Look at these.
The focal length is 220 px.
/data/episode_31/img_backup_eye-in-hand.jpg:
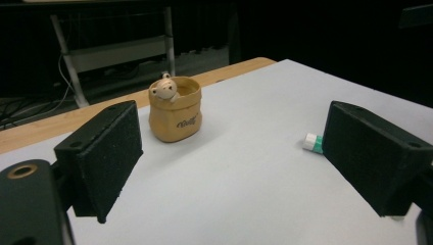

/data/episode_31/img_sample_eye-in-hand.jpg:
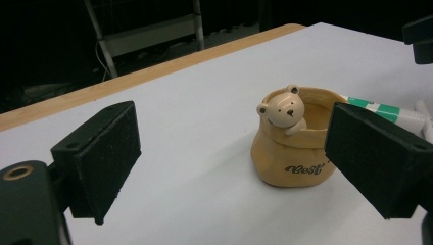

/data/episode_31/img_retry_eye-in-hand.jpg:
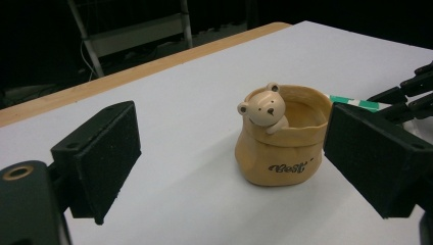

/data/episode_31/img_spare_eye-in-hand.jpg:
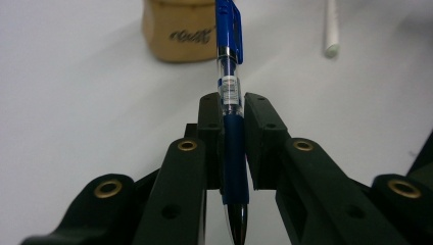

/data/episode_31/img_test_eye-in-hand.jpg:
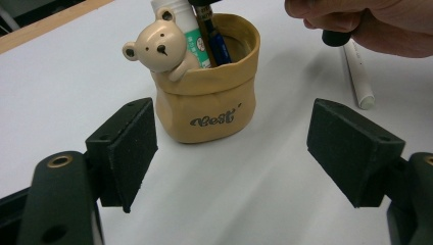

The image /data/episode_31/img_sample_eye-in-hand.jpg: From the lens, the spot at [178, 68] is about 48.3 cm away.
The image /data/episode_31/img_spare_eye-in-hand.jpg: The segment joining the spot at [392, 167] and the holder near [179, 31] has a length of 19.5 cm.
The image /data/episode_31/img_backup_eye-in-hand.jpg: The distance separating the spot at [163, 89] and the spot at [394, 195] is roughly 26.0 cm.
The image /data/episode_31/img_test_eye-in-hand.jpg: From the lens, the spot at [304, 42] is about 26.9 cm away.
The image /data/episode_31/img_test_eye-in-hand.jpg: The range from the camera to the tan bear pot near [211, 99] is 14.8 cm.
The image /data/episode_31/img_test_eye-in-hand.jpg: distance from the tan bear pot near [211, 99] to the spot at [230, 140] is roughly 5.6 cm
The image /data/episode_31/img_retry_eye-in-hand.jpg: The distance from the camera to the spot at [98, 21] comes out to 170.9 cm.
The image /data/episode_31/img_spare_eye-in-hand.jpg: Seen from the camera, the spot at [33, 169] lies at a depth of 15.3 cm.
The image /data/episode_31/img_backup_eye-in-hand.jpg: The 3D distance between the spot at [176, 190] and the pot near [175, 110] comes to 10.9 cm.
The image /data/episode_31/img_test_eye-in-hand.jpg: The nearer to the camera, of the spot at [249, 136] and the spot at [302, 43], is the spot at [249, 136].
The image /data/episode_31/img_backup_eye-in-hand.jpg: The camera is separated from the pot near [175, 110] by 31.6 cm.
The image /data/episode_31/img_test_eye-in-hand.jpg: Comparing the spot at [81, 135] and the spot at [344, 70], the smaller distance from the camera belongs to the spot at [81, 135].
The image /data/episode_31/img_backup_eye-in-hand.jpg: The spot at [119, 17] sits 180.0 cm from the camera.
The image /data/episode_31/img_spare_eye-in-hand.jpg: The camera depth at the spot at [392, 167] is 16.7 cm.
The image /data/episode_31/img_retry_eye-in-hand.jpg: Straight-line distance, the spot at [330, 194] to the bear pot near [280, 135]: 9.2 cm.
